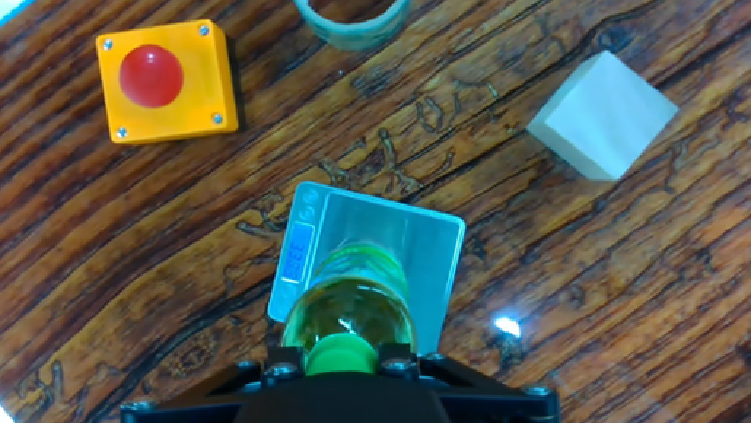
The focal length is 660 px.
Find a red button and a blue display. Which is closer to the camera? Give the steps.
Red button: at (165, 80), depth ~ 41.2 cm
Blue display: at (296, 255), depth ~ 48.0 cm
Compare the depths: 41.2 < 48.0
Closer to the camera: red button
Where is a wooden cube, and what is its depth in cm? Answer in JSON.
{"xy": [600, 115], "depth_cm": 41.4}
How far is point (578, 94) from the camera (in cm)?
41.6
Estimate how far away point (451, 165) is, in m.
0.48
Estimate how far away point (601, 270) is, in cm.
47.7
